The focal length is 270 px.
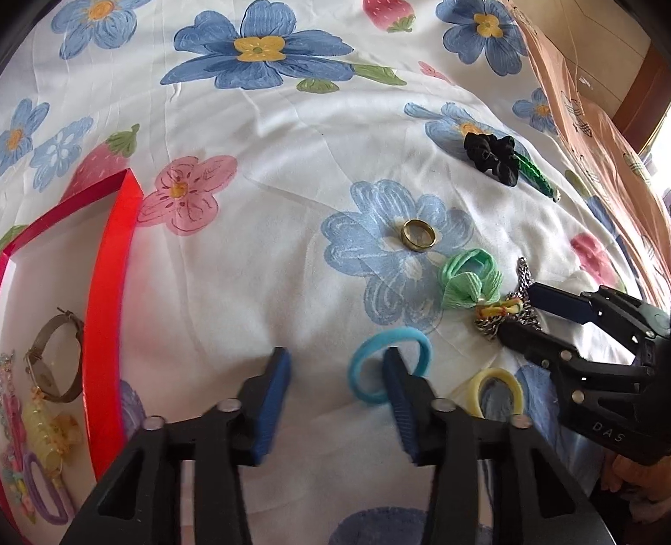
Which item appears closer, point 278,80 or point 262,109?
point 262,109

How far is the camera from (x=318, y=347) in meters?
0.120

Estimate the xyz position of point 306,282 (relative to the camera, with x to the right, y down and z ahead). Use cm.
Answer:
(-1.5, 0.5, 13.7)

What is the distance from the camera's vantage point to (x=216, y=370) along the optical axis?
0.109m

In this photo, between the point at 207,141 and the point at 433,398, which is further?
the point at 207,141

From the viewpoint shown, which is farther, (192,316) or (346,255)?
(346,255)

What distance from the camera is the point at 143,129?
187 mm

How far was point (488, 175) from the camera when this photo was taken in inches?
8.06

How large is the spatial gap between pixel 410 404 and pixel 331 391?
4.2cm

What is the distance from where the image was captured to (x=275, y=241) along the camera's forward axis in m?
0.148

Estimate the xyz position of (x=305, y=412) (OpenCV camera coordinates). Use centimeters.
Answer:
(-1.3, 5.9, 10.3)

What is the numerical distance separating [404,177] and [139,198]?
7.69 inches

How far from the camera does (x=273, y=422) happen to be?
0.078m

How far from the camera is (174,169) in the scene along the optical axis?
16.8 cm

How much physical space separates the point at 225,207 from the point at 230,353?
92 mm

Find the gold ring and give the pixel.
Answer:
(418,235)

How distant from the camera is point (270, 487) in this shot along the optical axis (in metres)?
0.080

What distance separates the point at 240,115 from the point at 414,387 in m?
0.242

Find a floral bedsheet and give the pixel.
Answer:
(288, 172)
